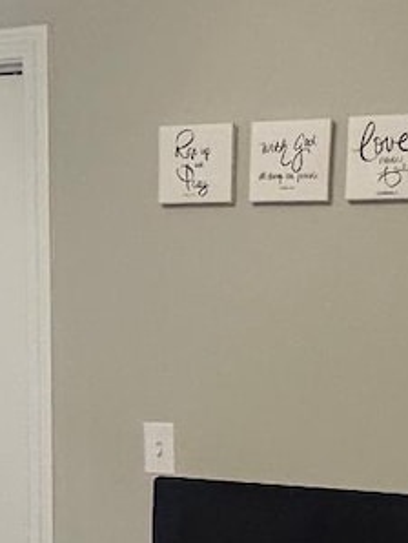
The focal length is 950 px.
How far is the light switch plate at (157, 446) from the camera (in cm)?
214.5
